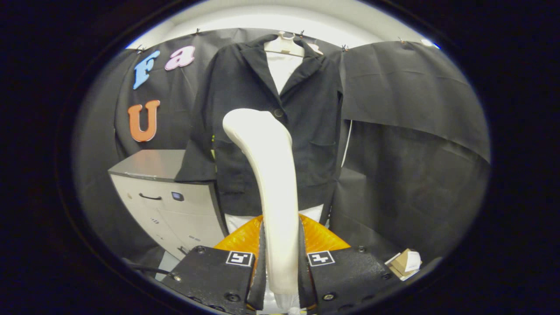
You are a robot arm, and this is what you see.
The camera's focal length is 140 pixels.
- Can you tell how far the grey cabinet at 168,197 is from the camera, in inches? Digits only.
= 12.5
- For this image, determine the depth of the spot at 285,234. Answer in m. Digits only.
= 0.098
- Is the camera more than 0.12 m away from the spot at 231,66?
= Yes.
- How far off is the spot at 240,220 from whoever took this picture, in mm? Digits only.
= 377
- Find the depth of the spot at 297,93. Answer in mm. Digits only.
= 341
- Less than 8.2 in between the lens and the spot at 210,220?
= No.
